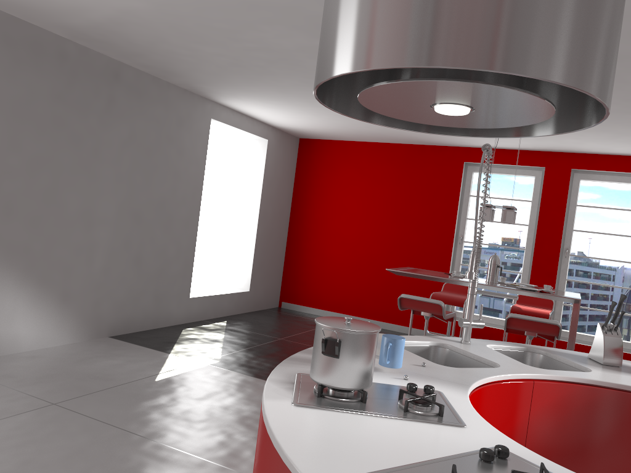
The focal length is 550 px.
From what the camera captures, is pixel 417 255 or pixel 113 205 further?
pixel 417 255

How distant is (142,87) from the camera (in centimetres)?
530

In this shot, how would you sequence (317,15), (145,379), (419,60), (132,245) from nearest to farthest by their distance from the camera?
(419,60) → (317,15) → (145,379) → (132,245)

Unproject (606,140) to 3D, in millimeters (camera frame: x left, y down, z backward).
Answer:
(-3075, -1014, -5784)

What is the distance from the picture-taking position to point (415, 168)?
7524 millimetres

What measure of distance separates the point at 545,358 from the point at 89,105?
4.14m

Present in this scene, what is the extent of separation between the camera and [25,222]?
4361mm

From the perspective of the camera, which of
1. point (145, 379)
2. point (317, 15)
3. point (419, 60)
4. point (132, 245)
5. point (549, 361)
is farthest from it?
point (132, 245)

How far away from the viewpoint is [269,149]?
7.57 meters

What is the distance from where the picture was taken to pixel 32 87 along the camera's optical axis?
4273 mm

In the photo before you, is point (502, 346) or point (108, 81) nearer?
point (502, 346)

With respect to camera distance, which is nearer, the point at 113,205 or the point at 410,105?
the point at 410,105

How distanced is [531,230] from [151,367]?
493cm

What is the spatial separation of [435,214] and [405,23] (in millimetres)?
6574

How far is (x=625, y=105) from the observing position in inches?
172

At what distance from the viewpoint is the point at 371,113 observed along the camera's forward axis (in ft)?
5.01

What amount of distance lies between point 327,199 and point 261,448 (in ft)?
22.5

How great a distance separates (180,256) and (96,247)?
1218 mm

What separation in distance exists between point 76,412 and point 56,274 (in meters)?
1.67

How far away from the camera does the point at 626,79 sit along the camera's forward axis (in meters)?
3.75

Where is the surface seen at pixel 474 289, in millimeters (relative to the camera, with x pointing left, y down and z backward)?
(-741, 245, -2541)

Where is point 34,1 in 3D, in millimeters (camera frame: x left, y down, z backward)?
(1902, -1589, -3695)

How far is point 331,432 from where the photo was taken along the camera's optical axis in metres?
1.26
